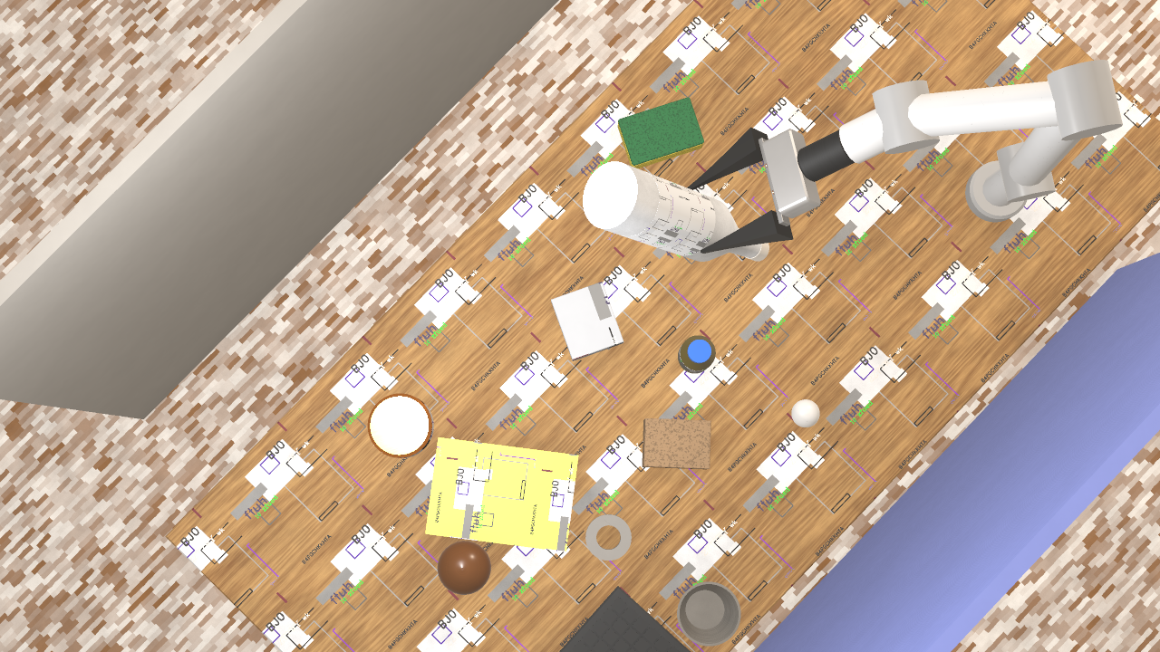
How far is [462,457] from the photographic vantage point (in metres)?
2.339

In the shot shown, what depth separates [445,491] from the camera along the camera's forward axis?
233.5 cm

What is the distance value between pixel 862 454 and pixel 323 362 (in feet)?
3.508

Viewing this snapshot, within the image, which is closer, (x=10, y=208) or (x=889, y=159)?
(x=889, y=159)

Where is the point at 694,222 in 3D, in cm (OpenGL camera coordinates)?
(13.0, 11.7, -200.0)

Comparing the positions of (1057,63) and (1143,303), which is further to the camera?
(1143,303)

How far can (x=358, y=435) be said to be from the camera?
235.2 cm

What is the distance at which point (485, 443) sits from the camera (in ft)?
7.678

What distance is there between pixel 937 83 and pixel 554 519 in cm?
78.3

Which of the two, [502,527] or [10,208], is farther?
[10,208]

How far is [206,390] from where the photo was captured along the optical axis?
119.18 inches

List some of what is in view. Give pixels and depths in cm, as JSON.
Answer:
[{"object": "can", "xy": [401, 426], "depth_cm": 231.8}]

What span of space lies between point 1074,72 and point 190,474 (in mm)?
1800

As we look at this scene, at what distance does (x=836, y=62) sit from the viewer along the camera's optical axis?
239.5 cm

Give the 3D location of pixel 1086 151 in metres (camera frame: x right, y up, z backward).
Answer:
(0.683, 0.235, -2.383)

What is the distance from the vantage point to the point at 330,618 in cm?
233.1

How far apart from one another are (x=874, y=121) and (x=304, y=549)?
96.3 centimetres

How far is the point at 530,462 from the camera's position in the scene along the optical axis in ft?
7.670
